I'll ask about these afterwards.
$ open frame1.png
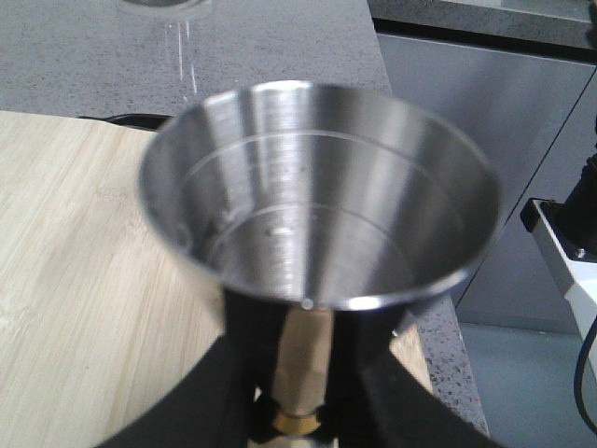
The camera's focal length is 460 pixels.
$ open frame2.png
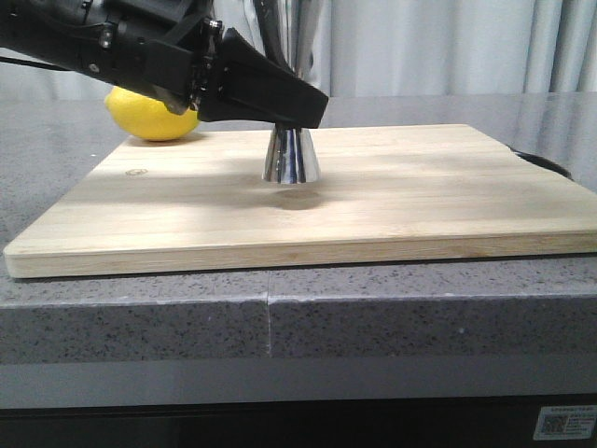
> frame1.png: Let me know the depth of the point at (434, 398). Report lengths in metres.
0.068 meters
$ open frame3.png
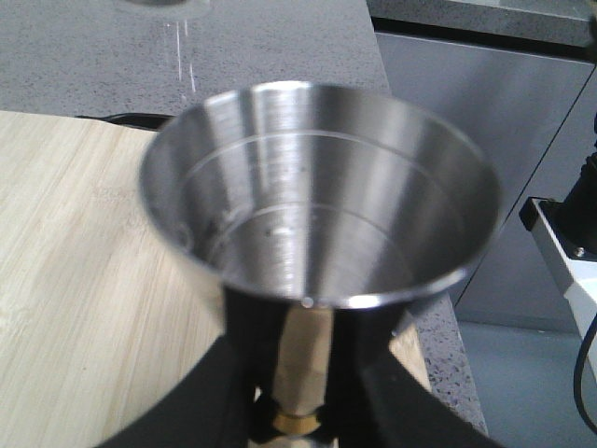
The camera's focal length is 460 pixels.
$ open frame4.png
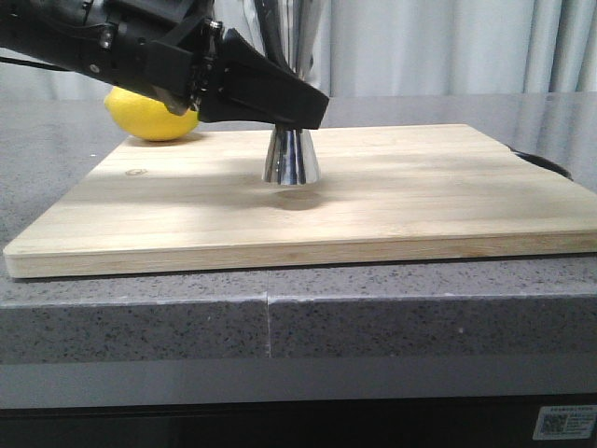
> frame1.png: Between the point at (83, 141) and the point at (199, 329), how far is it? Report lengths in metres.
0.152 meters
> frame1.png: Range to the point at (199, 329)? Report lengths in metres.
0.192 meters
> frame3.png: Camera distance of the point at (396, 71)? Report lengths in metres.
0.755 meters
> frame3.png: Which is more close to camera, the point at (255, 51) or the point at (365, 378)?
the point at (365, 378)
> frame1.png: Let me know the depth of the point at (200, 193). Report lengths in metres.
0.091 meters
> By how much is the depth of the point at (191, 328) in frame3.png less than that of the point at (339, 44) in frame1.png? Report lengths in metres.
0.306 meters
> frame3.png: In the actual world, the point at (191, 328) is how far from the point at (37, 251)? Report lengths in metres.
0.082 meters
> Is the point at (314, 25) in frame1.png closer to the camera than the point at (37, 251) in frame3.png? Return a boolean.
false
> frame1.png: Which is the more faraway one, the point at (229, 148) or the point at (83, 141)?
the point at (83, 141)
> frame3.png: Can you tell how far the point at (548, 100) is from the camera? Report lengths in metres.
0.780 meters
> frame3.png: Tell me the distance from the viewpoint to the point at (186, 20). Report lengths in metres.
0.486 meters
